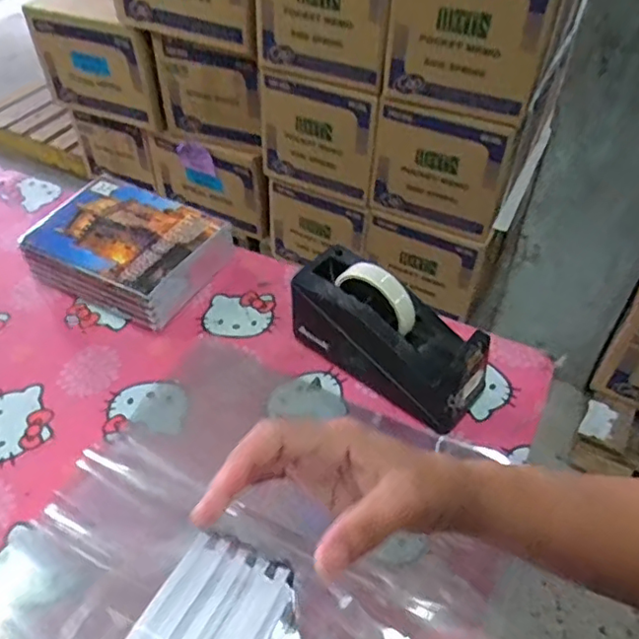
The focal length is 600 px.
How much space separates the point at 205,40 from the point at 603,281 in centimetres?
112.1

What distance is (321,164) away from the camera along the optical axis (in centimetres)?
151.1

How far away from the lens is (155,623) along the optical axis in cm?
28.9

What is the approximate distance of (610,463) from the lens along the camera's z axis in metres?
1.39

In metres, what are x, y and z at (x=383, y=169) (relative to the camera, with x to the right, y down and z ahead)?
(0.151, -0.358, 1.427)

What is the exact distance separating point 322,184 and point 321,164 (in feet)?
0.19

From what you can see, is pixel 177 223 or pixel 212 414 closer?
pixel 212 414

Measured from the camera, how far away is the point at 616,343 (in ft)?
4.47

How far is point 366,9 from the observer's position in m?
1.21

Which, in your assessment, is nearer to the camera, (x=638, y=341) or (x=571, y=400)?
(x=638, y=341)

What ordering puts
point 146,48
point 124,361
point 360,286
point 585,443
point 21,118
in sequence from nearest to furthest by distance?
1. point 360,286
2. point 124,361
3. point 585,443
4. point 146,48
5. point 21,118

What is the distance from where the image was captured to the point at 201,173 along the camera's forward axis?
1835mm

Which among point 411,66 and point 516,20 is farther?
point 411,66

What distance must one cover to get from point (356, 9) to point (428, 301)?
2.533 feet

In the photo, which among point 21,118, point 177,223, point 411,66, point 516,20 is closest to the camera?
point 177,223

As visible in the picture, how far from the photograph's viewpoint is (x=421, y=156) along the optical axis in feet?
4.44

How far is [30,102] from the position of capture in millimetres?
2292

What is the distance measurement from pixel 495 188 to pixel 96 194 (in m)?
0.85

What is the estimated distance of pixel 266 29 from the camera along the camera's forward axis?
1.33 metres

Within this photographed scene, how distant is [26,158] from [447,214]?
5.900ft

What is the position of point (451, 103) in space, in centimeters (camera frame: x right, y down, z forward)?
(27.6, -45.4, 125.9)

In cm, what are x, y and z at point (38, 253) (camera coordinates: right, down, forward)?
(-32.4, -7.6, 69.4)

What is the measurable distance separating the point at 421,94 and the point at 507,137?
20.2 cm
